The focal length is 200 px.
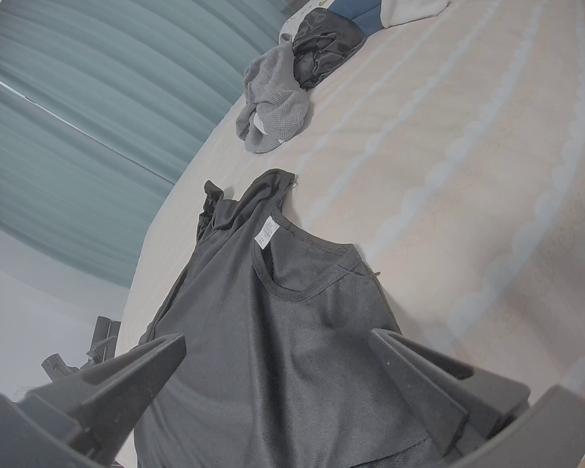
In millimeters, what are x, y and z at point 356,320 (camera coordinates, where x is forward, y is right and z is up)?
(125, 43, -57)

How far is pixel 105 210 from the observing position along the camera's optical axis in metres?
1.346

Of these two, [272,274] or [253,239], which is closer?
[272,274]

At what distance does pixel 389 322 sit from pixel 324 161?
18.0cm

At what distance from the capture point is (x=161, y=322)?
0.332m

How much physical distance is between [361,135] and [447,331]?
7.63 inches

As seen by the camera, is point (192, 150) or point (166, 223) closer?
point (166, 223)

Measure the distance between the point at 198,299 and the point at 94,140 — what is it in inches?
66.95

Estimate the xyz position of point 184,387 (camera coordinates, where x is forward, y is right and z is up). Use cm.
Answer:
(21.1, -14.4, -21.3)

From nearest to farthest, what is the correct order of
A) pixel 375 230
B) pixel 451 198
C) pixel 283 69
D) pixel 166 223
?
pixel 451 198 → pixel 375 230 → pixel 283 69 → pixel 166 223

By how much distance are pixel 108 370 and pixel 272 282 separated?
15.8 centimetres

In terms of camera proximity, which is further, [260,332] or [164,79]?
[164,79]

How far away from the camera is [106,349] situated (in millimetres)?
1373

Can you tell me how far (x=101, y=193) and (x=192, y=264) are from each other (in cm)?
173.1

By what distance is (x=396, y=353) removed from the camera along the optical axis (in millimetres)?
70

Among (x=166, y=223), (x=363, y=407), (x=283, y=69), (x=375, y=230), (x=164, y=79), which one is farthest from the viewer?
(x=164, y=79)

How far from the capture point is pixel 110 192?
50.36 inches

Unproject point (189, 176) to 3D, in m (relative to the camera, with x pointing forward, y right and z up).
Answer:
(0.843, -0.471, 0.268)

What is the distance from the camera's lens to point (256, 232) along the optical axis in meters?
0.235

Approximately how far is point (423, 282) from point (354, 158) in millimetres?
136

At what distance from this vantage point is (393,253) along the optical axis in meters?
0.134

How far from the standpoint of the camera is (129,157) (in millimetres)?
1199

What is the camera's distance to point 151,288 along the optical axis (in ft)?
1.759
